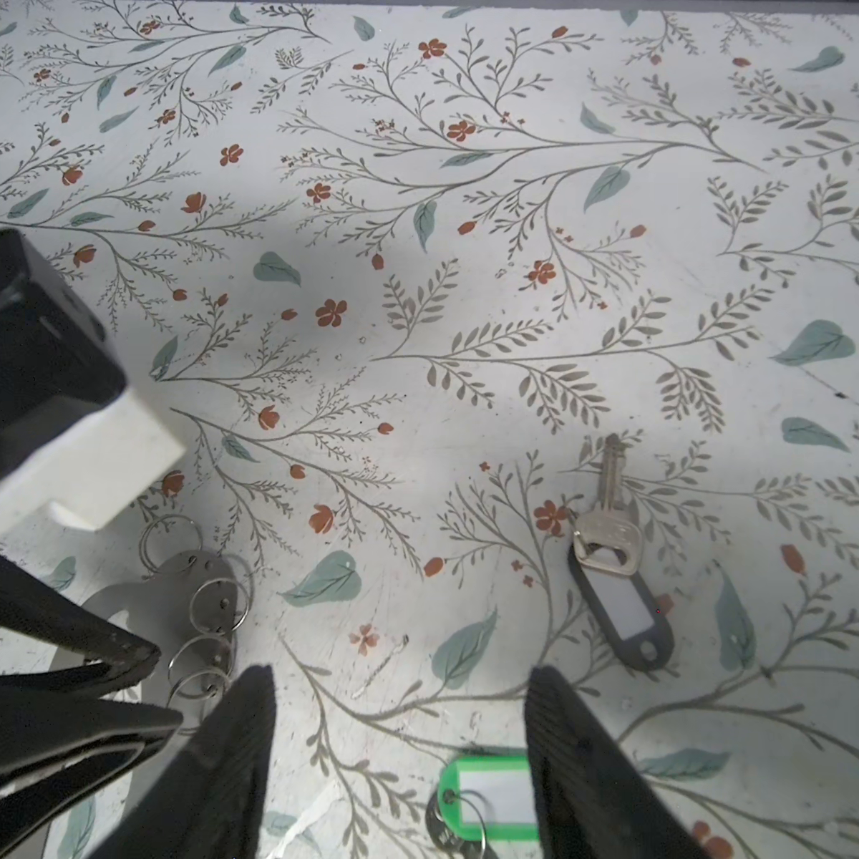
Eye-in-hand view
**Question:** Against the green tag at 494,792, is the black tag at 623,602 positioned right or left in this shot?
**Answer:** right

**Question:** Take the green tag at 494,792 as the reference point: in the frame, is the black tag at 623,602 up or down from it?
**Answer:** up

